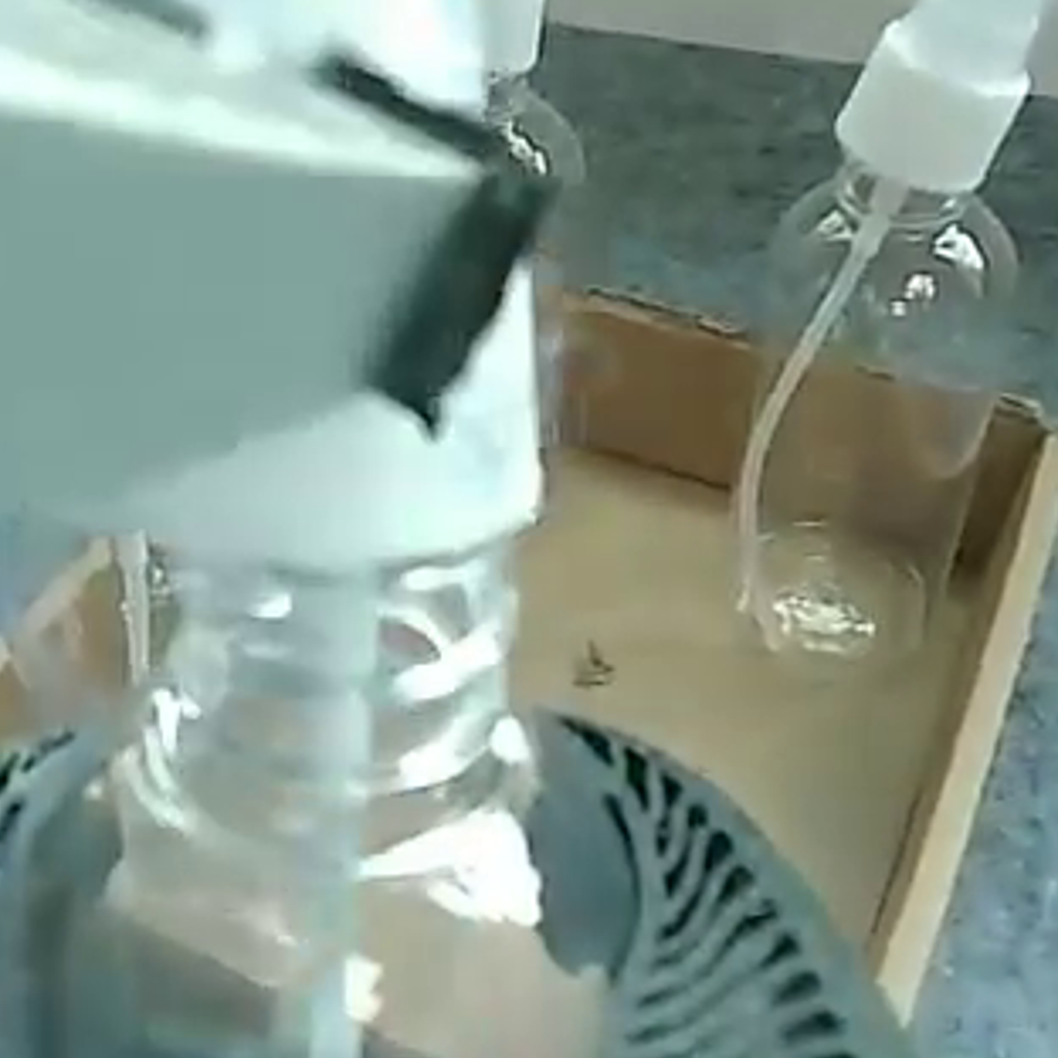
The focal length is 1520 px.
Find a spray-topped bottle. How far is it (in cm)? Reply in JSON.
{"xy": [893, 262], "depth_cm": 23.6}
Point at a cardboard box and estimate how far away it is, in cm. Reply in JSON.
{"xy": [863, 771], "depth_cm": 27.4}
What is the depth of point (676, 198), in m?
0.40
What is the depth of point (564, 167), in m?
0.27
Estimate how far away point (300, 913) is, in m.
0.09
